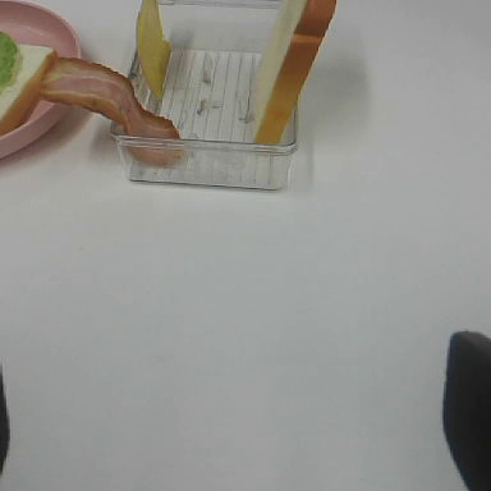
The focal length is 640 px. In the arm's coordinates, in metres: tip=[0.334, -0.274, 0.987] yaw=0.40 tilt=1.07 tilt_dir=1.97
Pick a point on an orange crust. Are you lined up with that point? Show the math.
Orange crust: at (319, 12)
Spot straight below the gripper: below the image
Gap right in the image ≈ 0.071 m
Gap up in the image ≈ 0.306 m
Image right, in the arm's axes = (cos(yaw), sin(yaw)) = (cos(0.40), sin(0.40)) = (0.921, 0.389)
Image up, in the arm's axes = (-sin(yaw), cos(yaw)) = (-0.389, 0.921)
Move = gap right × image right + gap up × image up = 0.071 × (0.921, 0.389) + 0.306 × (-0.389, 0.921) = (-0.054, 0.309) m
Goal = tip + move = (0.334, -0.274) + (-0.054, 0.309) = (0.280, 0.035) m
Distance to move = √((-0.054)² + 0.309²) = 0.314 m
Lined up (within 0.02 m)? 0.314 ≥ 0.02, so no
